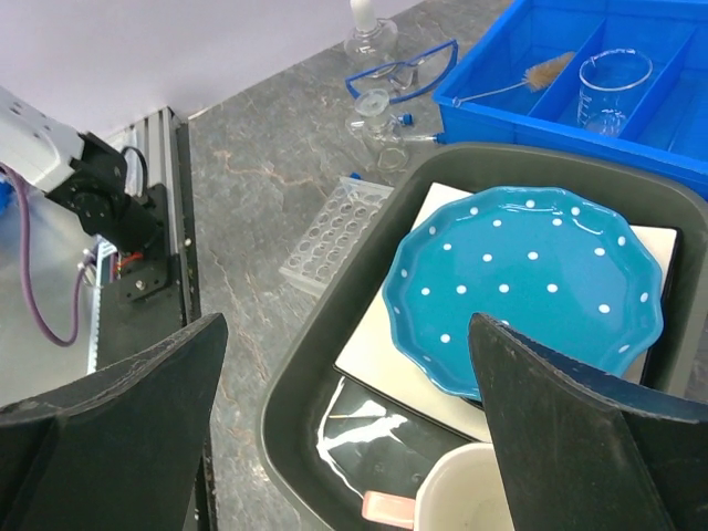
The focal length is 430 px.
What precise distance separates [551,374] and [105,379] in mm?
94

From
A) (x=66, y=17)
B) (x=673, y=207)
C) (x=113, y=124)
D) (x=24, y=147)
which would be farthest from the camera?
(x=113, y=124)

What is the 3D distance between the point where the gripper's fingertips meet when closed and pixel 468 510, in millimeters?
164

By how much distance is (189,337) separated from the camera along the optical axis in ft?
0.40

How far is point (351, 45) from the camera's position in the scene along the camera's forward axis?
24.54 inches

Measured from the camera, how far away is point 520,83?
48.2 centimetres

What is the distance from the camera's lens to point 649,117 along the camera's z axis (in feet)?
1.38

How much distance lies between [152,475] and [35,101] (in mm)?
842

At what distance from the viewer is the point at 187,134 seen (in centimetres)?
71.6

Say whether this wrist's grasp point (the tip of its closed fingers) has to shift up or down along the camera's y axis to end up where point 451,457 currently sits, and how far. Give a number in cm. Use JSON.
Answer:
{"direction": "down", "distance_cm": 8.3}

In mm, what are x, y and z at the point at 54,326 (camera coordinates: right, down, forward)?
(-392, 79, 564)

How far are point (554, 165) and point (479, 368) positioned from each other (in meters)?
0.31

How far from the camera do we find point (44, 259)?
0.65 m

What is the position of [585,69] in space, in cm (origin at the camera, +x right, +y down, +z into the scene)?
(22.3, -18.9, 40.9)

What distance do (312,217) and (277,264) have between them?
0.07 metres

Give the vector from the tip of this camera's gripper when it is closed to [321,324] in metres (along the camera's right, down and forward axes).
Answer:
(-0.025, 0.029, 0.225)

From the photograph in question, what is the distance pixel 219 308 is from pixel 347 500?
0.25 meters

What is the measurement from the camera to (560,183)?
0.39 metres

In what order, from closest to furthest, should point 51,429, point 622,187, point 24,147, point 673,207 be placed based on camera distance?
1. point 51,429
2. point 673,207
3. point 622,187
4. point 24,147

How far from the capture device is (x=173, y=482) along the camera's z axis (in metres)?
0.11

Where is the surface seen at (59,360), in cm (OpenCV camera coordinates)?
(-36.2, 11.5, 52.8)

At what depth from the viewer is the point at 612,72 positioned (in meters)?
0.42

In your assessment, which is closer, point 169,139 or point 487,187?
point 487,187

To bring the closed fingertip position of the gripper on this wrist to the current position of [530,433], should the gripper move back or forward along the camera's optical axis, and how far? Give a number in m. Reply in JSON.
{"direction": "back", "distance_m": 0.048}

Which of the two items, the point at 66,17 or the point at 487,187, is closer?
the point at 487,187

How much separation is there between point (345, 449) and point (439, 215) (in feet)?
0.72

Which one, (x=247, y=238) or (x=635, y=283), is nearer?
(x=635, y=283)
